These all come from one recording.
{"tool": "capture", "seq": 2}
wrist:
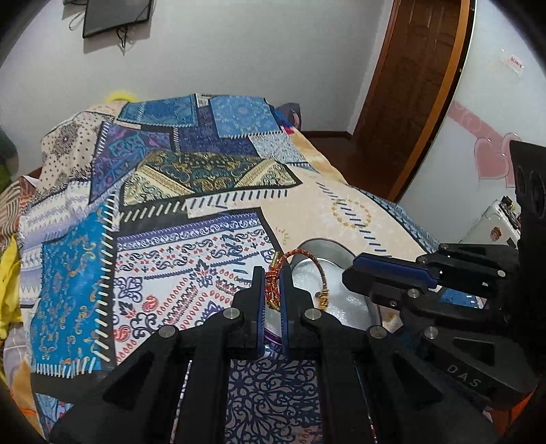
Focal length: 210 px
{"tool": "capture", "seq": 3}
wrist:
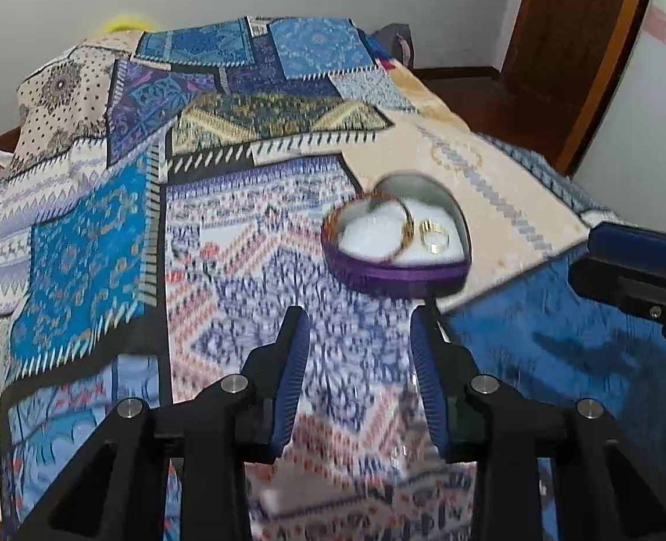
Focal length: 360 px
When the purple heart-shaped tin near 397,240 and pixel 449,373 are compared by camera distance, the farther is the purple heart-shaped tin near 397,240.
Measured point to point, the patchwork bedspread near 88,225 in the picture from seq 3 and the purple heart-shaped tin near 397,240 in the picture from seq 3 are 11.3 inches apart.
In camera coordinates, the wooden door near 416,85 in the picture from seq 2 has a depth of 44.5 inches.
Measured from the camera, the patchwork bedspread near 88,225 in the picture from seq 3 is 11.3 inches away.
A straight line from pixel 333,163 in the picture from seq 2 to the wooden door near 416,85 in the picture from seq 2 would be 41.0 inches long.
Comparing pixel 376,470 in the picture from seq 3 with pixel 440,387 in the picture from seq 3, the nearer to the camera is pixel 440,387 in the picture from seq 3.
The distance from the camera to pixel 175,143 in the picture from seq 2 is 18.0 inches.
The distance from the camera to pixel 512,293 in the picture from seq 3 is 8.7 inches.
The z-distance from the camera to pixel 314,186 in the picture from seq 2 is 11.3 inches.
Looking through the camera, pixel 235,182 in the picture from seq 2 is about 10.3 inches away.
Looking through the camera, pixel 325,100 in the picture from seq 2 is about 63.3 inches away.
